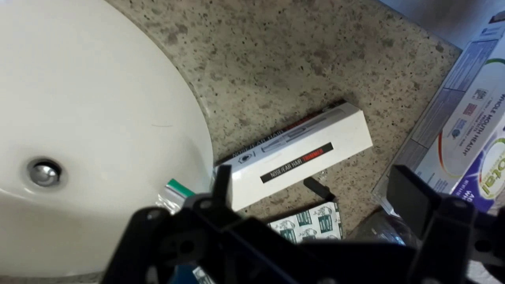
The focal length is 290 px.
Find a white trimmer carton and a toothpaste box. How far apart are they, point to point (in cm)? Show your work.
White trimmer carton: pixel (300, 161), depth ≈ 28.2 cm
Toothpaste box: pixel (473, 122), depth ≈ 25.6 cm
Gap in the image plane ≈ 15.3 cm
Depth gap = 28.2 - 25.6 = 2.6 cm
Total distance = sqrt(gap in the image plane^2 + depth gap^2) = sqrt(15.3^2 + 2.6^2) = 15.5 cm
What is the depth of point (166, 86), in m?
0.276
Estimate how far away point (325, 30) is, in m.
0.281
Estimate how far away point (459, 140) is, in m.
0.262
